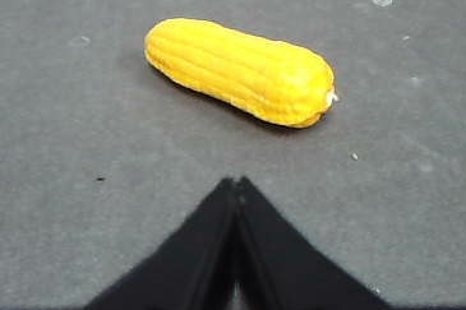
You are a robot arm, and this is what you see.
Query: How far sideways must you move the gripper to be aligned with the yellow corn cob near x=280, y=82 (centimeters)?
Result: 2.3cm right
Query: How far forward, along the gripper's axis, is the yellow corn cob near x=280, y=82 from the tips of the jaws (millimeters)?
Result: 178mm
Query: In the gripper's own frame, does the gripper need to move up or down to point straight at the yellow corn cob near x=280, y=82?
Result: down
